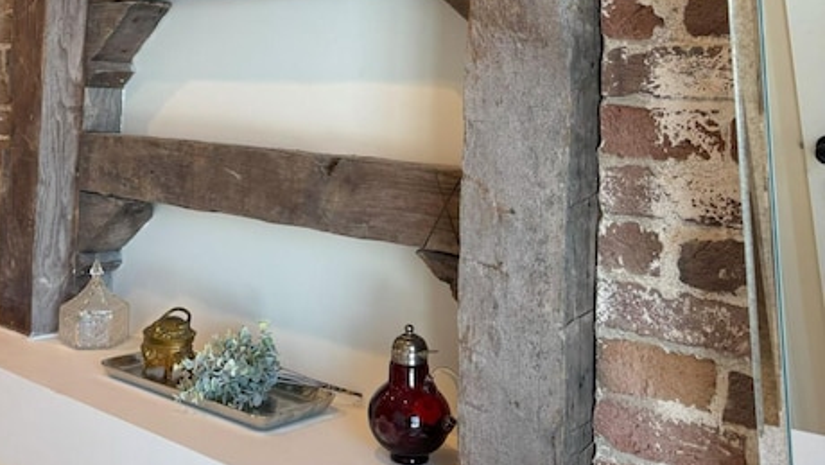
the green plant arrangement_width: 13 cm
